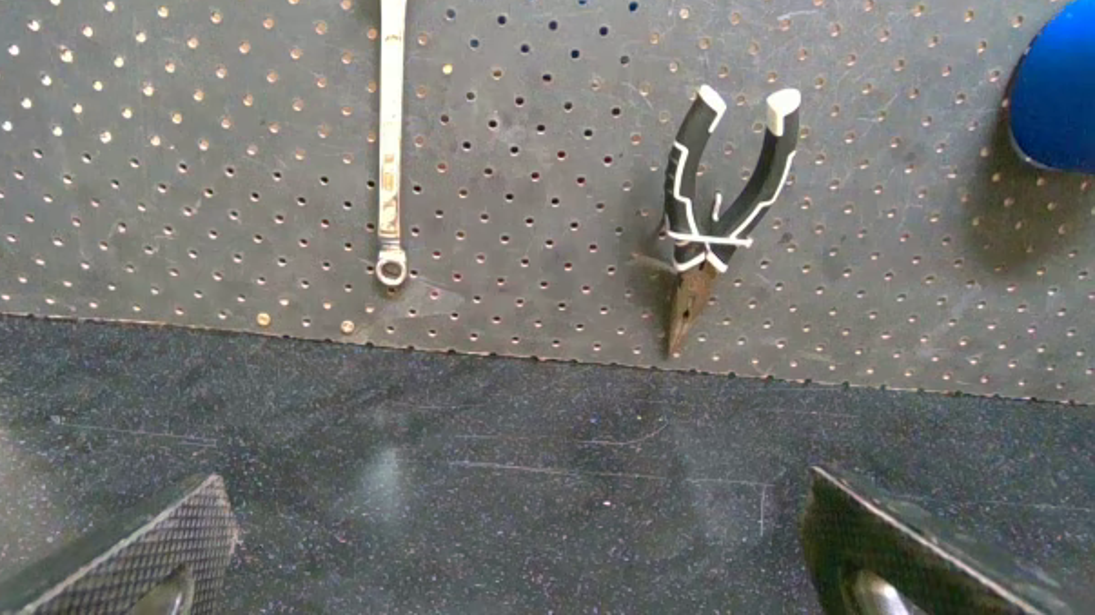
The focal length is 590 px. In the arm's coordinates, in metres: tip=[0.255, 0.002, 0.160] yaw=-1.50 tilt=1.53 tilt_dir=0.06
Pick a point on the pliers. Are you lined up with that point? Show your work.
Pliers: pixel (705, 244)
Going straight down, the gripper lands: below the image
Error right in the image ≈ 0.100 m
Error up in the image ≈ 0.226 m
Image right, in the arm's axes = (cos(yaw), sin(yaw)) = (cos(-1.50), sin(-1.50)) = (0.071, -0.997)
Image up, in the arm's axes = (-sin(yaw), cos(yaw)) = (0.997, 0.071)
Move = error right × image right + error up × image up = 0.100 × (0.071, -0.997) + 0.226 × (0.997, 0.071) = (0.232, -0.084) m
Goal = tip + move = (0.255, 0.002) + (0.232, -0.084) = (0.487, -0.082) m
Distance to move = √(0.232² + (-0.084)²) = 0.247 m
Lined up (within 0.02 m)? 0.247 ≥ 0.02, so no
